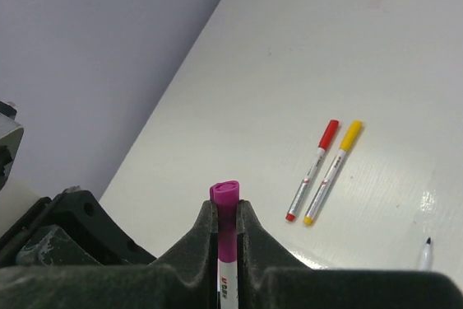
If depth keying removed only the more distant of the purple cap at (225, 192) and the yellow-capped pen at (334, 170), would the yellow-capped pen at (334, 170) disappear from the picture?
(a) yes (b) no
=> a
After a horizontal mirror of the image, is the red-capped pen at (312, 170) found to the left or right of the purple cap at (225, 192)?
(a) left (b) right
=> a
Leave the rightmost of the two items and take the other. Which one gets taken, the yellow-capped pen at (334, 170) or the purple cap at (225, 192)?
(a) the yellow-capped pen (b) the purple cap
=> b
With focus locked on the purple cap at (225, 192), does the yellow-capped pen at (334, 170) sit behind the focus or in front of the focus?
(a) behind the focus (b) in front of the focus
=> a
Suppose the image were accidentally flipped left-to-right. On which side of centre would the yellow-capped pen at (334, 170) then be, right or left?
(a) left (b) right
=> a
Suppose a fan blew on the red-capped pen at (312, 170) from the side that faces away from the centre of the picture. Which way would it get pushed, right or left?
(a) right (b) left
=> b
